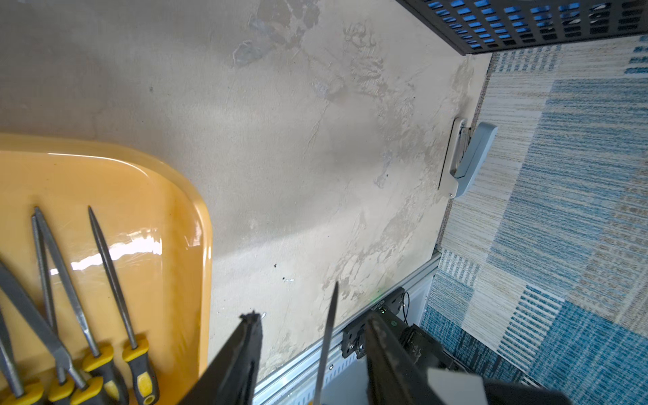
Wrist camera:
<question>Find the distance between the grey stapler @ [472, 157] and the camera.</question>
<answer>45.5 cm</answer>
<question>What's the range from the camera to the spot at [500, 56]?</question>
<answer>53.4 cm</answer>
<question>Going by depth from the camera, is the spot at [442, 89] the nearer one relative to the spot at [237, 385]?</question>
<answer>no</answer>
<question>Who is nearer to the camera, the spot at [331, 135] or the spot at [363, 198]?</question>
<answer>the spot at [331, 135]</answer>
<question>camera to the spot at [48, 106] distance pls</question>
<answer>12.4 cm</answer>
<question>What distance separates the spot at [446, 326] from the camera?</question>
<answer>68.5 cm</answer>
